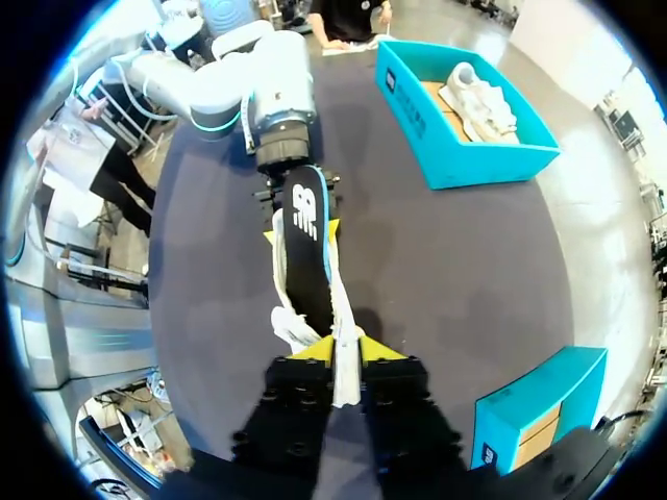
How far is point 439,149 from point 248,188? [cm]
35.5 cm
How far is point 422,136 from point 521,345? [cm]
44.2 cm
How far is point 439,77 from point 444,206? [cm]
43.0 cm
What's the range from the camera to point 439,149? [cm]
29.5 cm
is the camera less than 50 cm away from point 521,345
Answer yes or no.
yes
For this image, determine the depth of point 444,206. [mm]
368 mm
